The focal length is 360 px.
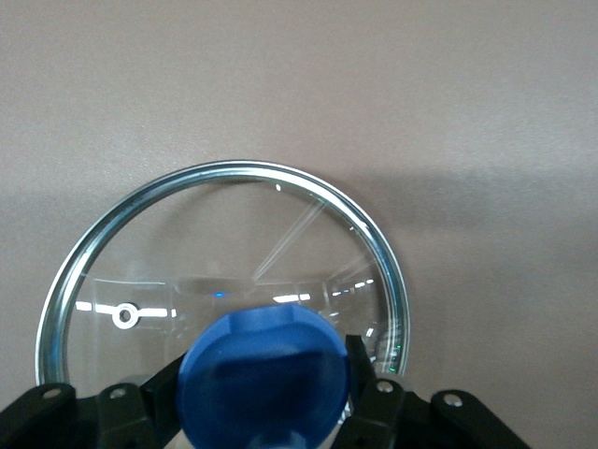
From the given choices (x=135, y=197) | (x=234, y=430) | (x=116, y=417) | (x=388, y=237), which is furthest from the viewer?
(x=388, y=237)

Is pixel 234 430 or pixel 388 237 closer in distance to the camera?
pixel 234 430

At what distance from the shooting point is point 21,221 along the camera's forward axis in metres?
0.198

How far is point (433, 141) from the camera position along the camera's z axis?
19.6 centimetres

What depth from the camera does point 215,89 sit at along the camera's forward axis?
19.1cm

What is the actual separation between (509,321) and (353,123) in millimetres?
145

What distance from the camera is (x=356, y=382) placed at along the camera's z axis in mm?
123

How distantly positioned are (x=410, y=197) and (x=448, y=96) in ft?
0.188

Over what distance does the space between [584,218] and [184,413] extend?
225 mm

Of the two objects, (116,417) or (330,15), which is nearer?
(116,417)

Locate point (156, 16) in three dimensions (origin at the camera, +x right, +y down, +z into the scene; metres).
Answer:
(-0.076, -0.110, 0.187)

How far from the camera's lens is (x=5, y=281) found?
20.2 centimetres

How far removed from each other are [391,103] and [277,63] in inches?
2.53

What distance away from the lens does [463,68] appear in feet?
0.629

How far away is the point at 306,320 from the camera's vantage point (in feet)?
0.426

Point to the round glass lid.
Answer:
[224, 271]

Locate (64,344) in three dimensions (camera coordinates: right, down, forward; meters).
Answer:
(-0.116, 0.057, 0.175)

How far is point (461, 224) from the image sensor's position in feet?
0.660
